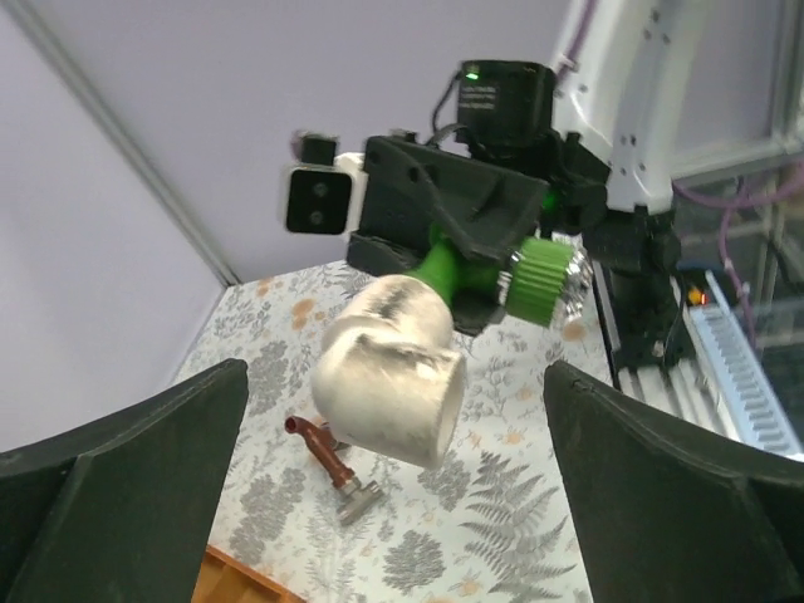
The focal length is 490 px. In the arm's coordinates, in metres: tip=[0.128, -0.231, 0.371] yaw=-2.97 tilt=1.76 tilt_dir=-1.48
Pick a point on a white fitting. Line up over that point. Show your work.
White fitting: pixel (390, 377)
Going straight down, the gripper lands at: (392, 369)
Error right in the image ≈ 0.004 m
Error up in the image ≈ -0.017 m
Image right, in the arm's axes = (cos(yaw), sin(yaw)) = (cos(-2.97), sin(-2.97)) = (-0.985, -0.171)
Image up, in the arm's axes = (-sin(yaw), cos(yaw)) = (0.171, -0.985)
Move = error right × image right + error up × image up = 0.004 × (-0.985, -0.171) + (-0.017) × (0.171, -0.985) = (-0.007, 0.016) m
New position = tip + move = (0.128, -0.231) + (-0.007, 0.016) = (0.121, -0.215) m
Length of the move = √((-0.007)² + 0.016²) = 0.017 m
Lined up to begin with (within 0.02 m)? 0.017 < 0.02, so yes
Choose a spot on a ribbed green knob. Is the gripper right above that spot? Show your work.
Ribbed green knob: pixel (543, 263)
Going straight down, the gripper lands at: (392, 369)
Error right in the image ≈ 0.056 m
Error up in the image ≈ 0.065 m
Image right, in the arm's axes = (cos(yaw), sin(yaw)) = (cos(-2.97), sin(-2.97)) = (-0.985, -0.171)
Image up, in the arm's axes = (-sin(yaw), cos(yaw)) = (0.171, -0.985)
Move = error right × image right + error up × image up = 0.056 × (-0.985, -0.171) + 0.065 × (0.171, -0.985) = (-0.044, -0.074) m
New position = tip + move = (0.128, -0.231) + (-0.044, -0.074) = (0.084, -0.305) m
Length of the move = √((-0.044)² + (-0.074)²) = 0.086 m
Lined up (within 0.02 m)? 0.086 ≥ 0.02, so no
